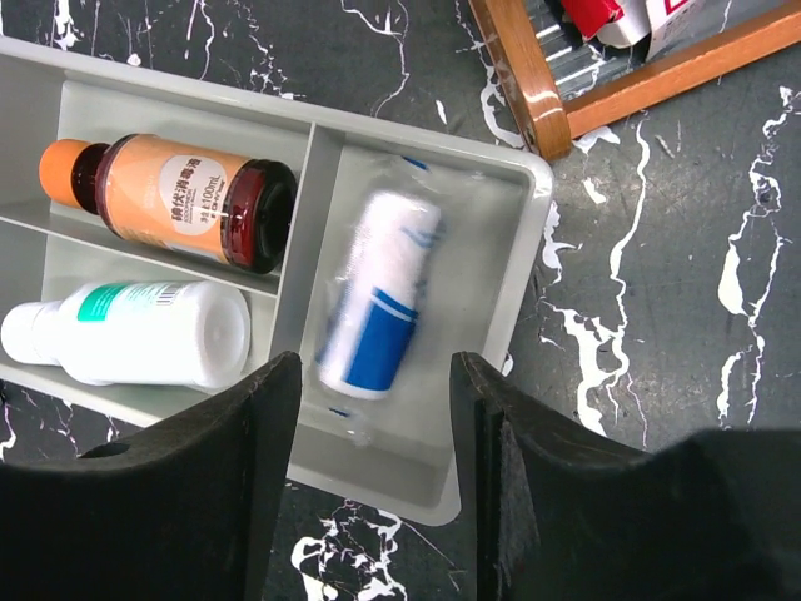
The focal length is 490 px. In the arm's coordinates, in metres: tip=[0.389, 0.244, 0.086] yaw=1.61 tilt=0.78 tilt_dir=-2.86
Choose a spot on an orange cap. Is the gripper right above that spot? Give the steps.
Orange cap: pixel (56, 163)
Going straight down, the gripper lands at: (405, 333)
Offset right in the image: about -0.139 m
Offset up in the image: about 0.066 m
Image right, in the arm's axes = (cos(yaw), sin(yaw)) = (cos(1.61), sin(1.61)) = (-0.039, 0.999)
Image up, in the arm's axes = (-sin(yaw), cos(yaw)) = (-0.999, -0.039)
Move = offset right * image right + offset up * image up = -0.139 * (-0.039, 0.999) + 0.066 * (-0.999, -0.039) = (-0.061, -0.141) m
New position = tip + move = (0.389, 0.244) + (-0.061, -0.141) = (0.328, 0.103) m
Distance to move = sqrt((-0.061)^2 + (-0.141)^2) = 0.154 m
Lined up (within 0.02 m)? 0.154 >= 0.02, so no
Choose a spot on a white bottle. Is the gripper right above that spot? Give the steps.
White bottle: pixel (165, 332)
Going straight down, the gripper lands at: (405, 333)
Offset right in the image: about -0.090 m
Offset up in the image: about 0.002 m
Image right, in the arm's axes = (cos(yaw), sin(yaw)) = (cos(1.61), sin(1.61)) = (-0.039, 0.999)
Image up, in the arm's axes = (-sin(yaw), cos(yaw)) = (-0.999, -0.039)
Move = offset right * image right + offset up * image up = -0.090 * (-0.039, 0.999) + 0.002 * (-0.999, -0.039) = (0.002, -0.090) m
New position = tip + move = (0.389, 0.244) + (0.002, -0.090) = (0.391, 0.154) m
Distance to move = sqrt(0.002^2 + (-0.090)^2) = 0.090 m
Lined up (within 0.02 m)? 0.090 >= 0.02, so no
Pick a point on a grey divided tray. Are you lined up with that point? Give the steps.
Grey divided tray: pixel (56, 94)
Going straight down, the gripper lands at: (405, 333)
Offset right in the image: about -0.168 m
Offset up in the image: about 0.104 m
Image right, in the arm's axes = (cos(yaw), sin(yaw)) = (cos(1.61), sin(1.61)) = (-0.039, 0.999)
Image up, in the arm's axes = (-sin(yaw), cos(yaw)) = (-0.999, -0.039)
Move = offset right * image right + offset up * image up = -0.168 * (-0.039, 0.999) + 0.104 * (-0.999, -0.039) = (-0.097, -0.172) m
New position = tip + move = (0.389, 0.244) + (-0.097, -0.172) = (0.292, 0.072) m
Distance to move = sqrt((-0.097)^2 + (-0.172)^2) = 0.197 m
Lined up (within 0.02 m)? 0.197 >= 0.02, so no
